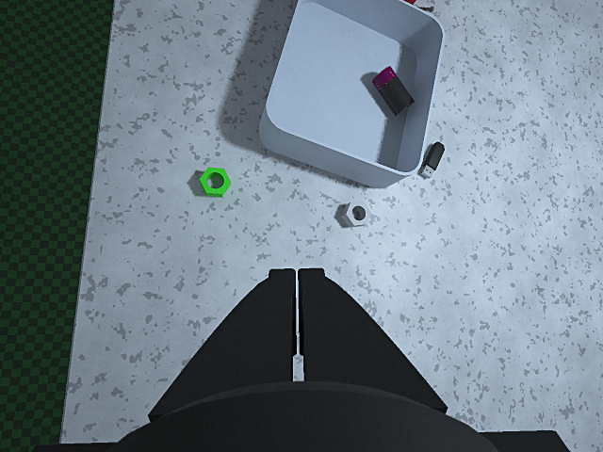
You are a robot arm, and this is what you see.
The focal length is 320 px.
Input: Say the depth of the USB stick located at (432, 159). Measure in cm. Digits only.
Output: 38.6
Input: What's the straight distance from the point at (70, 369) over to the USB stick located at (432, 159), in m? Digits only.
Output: 0.420
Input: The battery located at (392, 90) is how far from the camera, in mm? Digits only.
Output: 367
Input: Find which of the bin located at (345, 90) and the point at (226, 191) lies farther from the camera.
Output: bin located at (345, 90)
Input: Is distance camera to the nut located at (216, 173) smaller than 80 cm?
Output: yes
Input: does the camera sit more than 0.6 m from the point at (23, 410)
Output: yes
